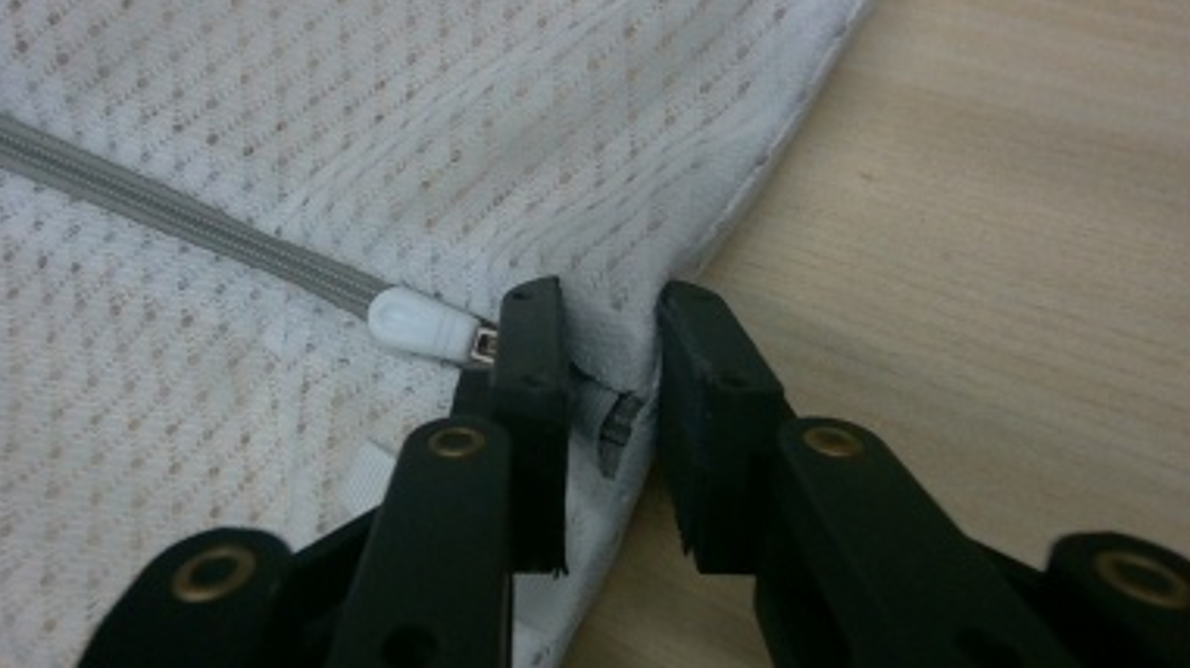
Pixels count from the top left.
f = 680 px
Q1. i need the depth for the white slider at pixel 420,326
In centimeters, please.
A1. about 10.7 centimeters

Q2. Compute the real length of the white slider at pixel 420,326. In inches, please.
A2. about 0.7 inches

